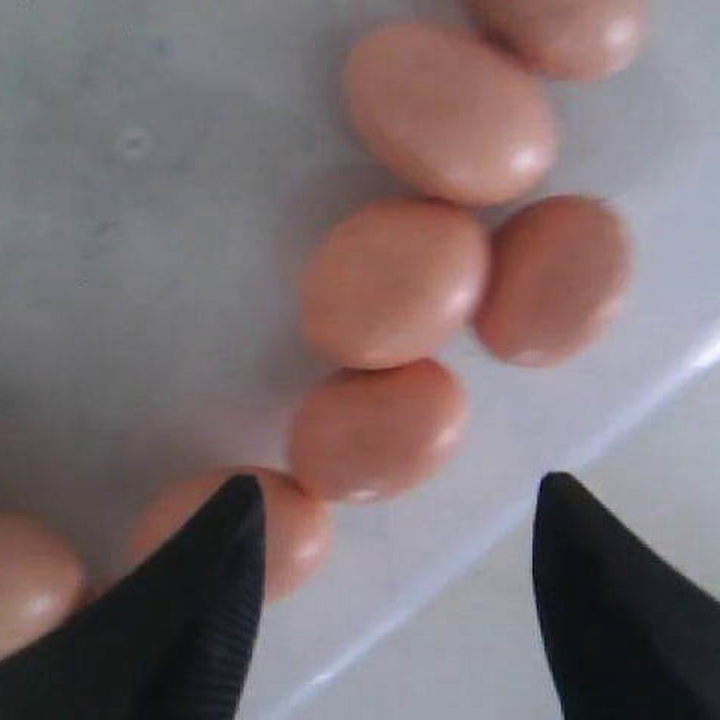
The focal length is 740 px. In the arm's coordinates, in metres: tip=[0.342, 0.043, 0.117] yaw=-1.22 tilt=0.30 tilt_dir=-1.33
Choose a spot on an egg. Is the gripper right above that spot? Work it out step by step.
Egg: at (377, 428)
Spot straight below the gripper: (307, 330)
Error right in the picture ≈ 0.017 m
Error up in the picture ≈ -0.027 m
Picture right, in the arm's axes = (cos(yaw), sin(yaw)) = (cos(-1.22), sin(-1.22)) = (0.344, -0.939)
Picture up, in the arm's axes = (-sin(yaw), cos(yaw)) = (0.939, 0.344)
Move = error right * picture right + error up * picture up = 0.017 * (0.344, -0.939) + (-0.027) * (0.939, 0.344) = (-0.020, -0.025) m
New position = tip + move = (0.342, 0.043) + (-0.020, -0.025) = (0.322, 0.018) m
Distance to move = sqrt((-0.020)^2 + (-0.025)^2) = 0.032 m
Lined up (within 0.02 m)? 0.032 >= 0.02, so no
